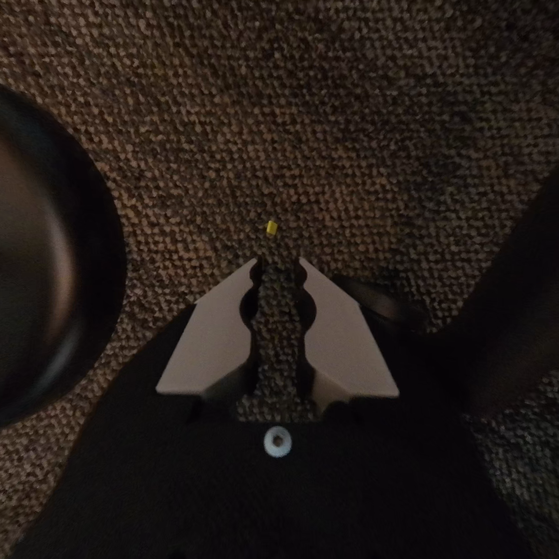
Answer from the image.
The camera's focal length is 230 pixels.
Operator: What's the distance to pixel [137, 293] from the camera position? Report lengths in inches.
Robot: 7 inches
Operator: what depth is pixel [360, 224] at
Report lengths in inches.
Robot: 7 inches
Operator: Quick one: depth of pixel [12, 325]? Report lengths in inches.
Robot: 5 inches
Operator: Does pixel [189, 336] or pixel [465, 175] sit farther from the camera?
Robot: pixel [465, 175]
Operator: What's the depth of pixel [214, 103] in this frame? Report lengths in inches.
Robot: 6 inches
